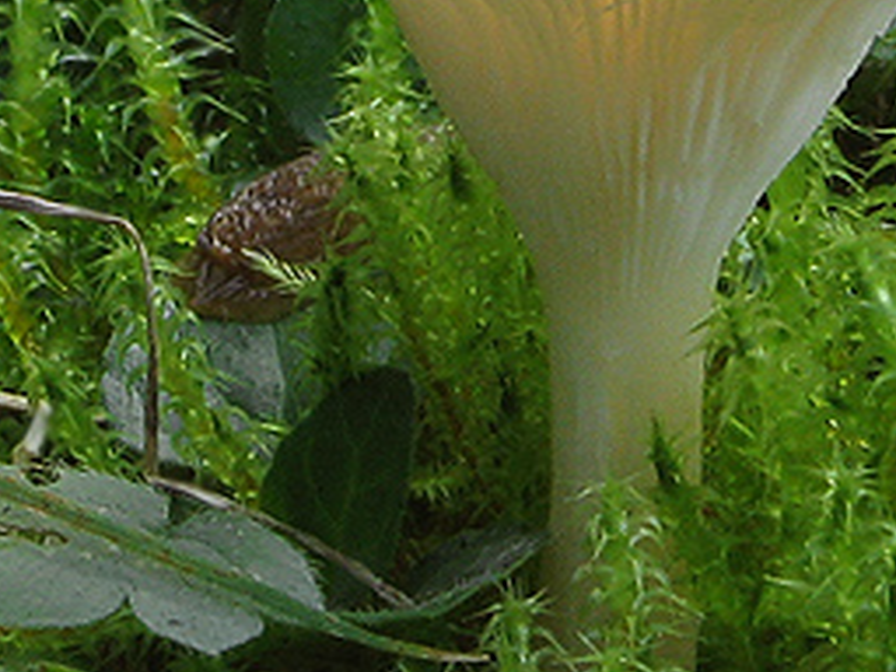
Prompt: Any idea how wide the mushroom stem at [614, 411] is?
Response: 0.7 cm.

Prompt: Checking: how far is the mushroom stem at [614, 411] from my camera right now?
Response: 16.9 cm.

